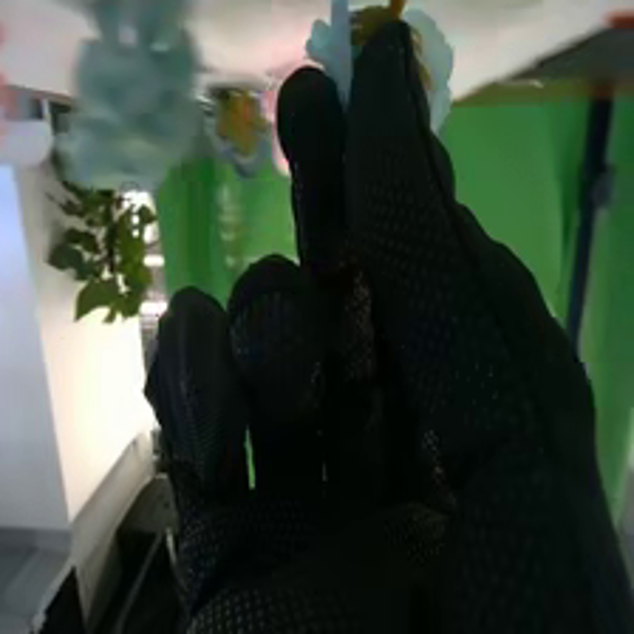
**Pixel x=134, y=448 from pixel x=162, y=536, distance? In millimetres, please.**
Approximately 622mm.

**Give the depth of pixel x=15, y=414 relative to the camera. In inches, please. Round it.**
Maybe 93in.

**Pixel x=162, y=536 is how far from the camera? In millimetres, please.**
About 2934mm from the camera.

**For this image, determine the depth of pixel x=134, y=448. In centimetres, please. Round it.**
It's 319cm away.

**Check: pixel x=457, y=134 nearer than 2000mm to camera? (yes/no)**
Yes

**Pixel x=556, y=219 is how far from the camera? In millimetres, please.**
I'd estimate 1187mm.

